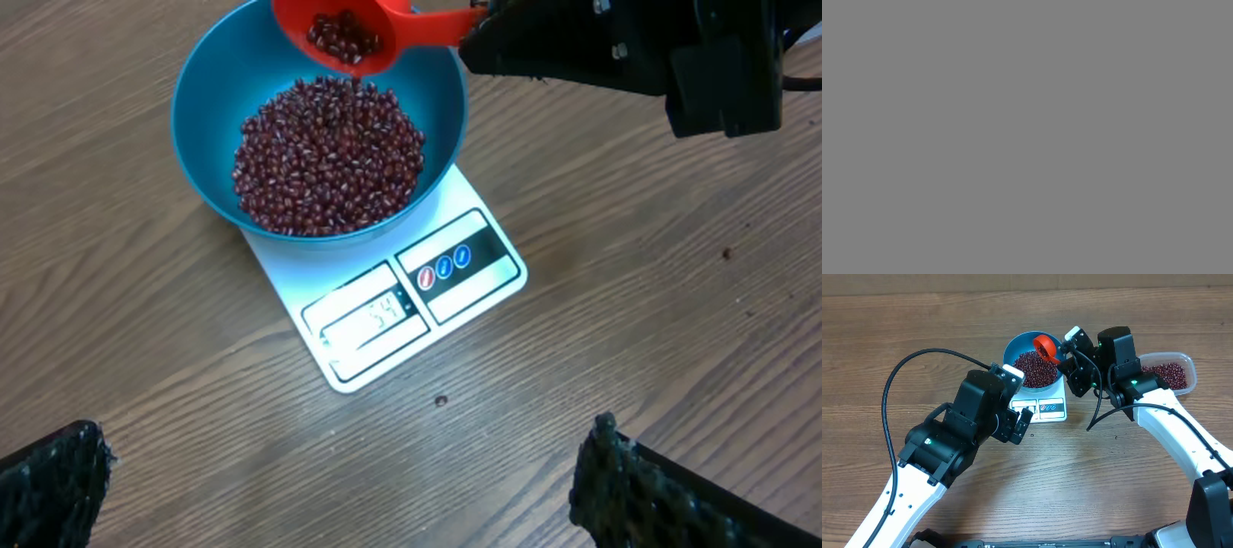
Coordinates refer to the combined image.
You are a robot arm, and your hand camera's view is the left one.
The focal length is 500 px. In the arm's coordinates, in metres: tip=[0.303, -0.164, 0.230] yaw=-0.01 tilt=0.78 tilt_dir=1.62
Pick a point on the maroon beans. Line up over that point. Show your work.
Maroon beans: pixel (325, 152)
Spot straight below the gripper: (365, 443)
Gap right in the image: about -0.025 m
Gap up in the image: about 0.176 m
Image right, in the arm's axes = (cos(yaw), sin(yaw)) = (cos(-0.01), sin(-0.01)) = (1.000, -0.010)
Image up, in the arm's axes = (-sin(yaw), cos(yaw)) = (0.010, 1.000)
Move = gap right * image right + gap up * image up = -0.025 * (1.000, -0.010) + 0.176 * (0.010, 1.000) = (-0.023, 0.176) m
Goal = tip + move = (0.303, -0.164) + (-0.023, 0.176) = (0.280, 0.012) m
Distance to move = sqrt((-0.023)^2 + 0.176^2) = 0.177 m
Lined up before moving (within 0.02 m)? 0.177 >= 0.02, so no
